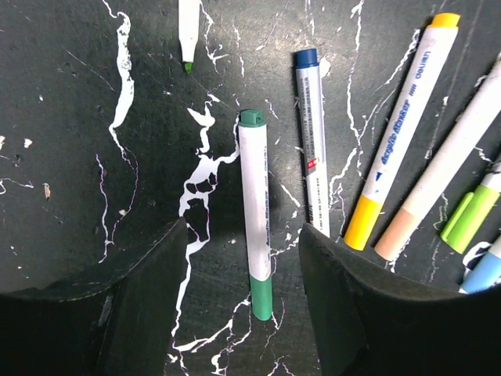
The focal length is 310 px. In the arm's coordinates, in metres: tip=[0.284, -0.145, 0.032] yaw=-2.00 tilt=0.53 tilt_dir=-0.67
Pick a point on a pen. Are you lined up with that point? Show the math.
Pen: at (439, 37)
Spot straight below the gripper: (236, 213)
Offset right in the picture ≈ 0.092 m
Offset up in the picture ≈ 0.086 m
Picture right, in the arm's axes = (cos(yaw), sin(yaw)) = (cos(-2.00), sin(-2.00)) = (-0.416, -0.909)
Picture up, in the arm's axes = (-sin(yaw), cos(yaw)) = (0.909, -0.416)
Move = offset right * picture right + offset up * picture up = 0.092 * (-0.416, -0.909) + 0.086 * (0.909, -0.416) = (0.040, -0.119) m
Target = tip + move = (0.284, -0.145) + (0.040, -0.119) = (0.324, -0.264) m
Distance to move = sqrt(0.040^2 + (-0.119)^2) = 0.126 m
Lined up (within 0.02 m)? 0.126 >= 0.02, so no
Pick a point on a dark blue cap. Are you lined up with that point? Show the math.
Dark blue cap: at (307, 56)
Spot straight below the gripper: (236, 213)
Offset right in the picture ≈ 0.030 m
Offset up in the picture ≈ 0.078 m
Picture right, in the arm's axes = (cos(yaw), sin(yaw)) = (cos(-2.00), sin(-2.00)) = (-0.416, -0.909)
Picture up, in the arm's axes = (-sin(yaw), cos(yaw)) = (0.909, -0.416)
Move = offset right * picture right + offset up * picture up = 0.030 * (-0.416, -0.909) + 0.078 * (0.909, -0.416) = (0.058, -0.060) m
Target = tip + move = (0.284, -0.145) + (0.058, -0.060) = (0.342, -0.205) m
Distance to move = sqrt(0.058^2 + (-0.060)^2) = 0.083 m
Lined up (within 0.02 m)? 0.083 >= 0.02, so no
